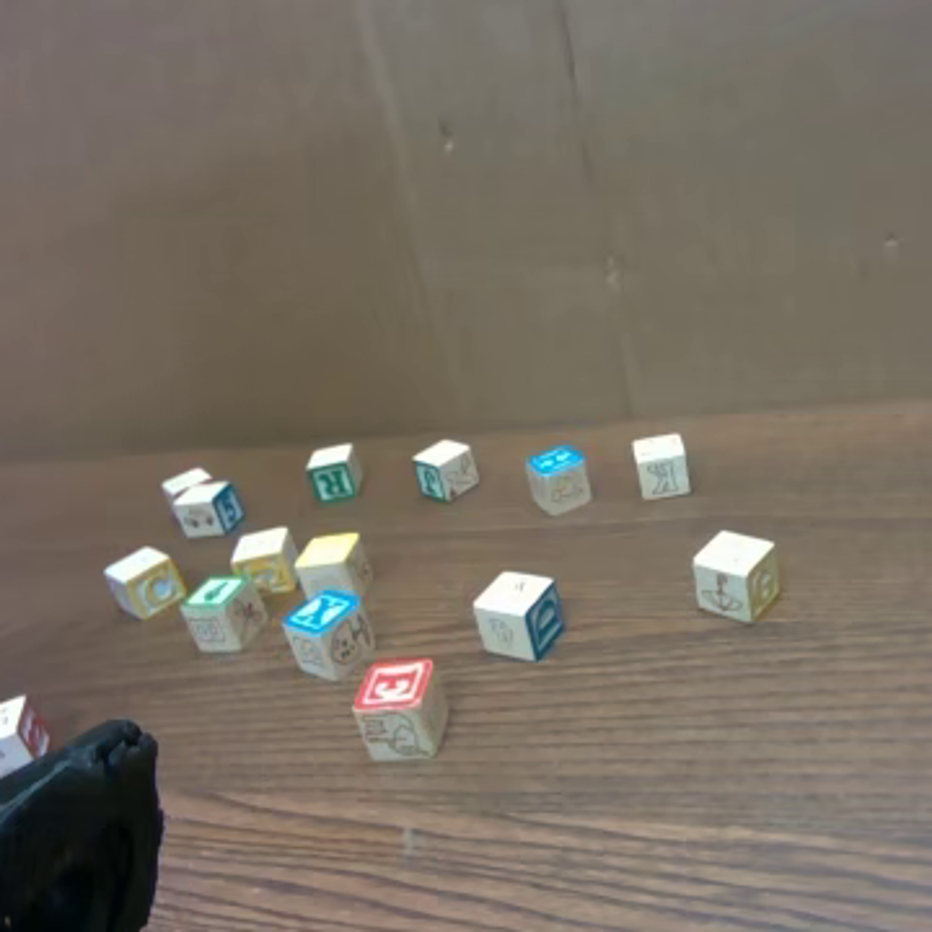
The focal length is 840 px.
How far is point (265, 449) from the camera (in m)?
0.74
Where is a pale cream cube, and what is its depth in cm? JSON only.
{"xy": [146, 583], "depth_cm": 50.5}
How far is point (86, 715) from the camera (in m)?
0.43
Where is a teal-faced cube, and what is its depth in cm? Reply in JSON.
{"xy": [335, 467], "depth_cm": 59.8}
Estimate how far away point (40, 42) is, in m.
0.65
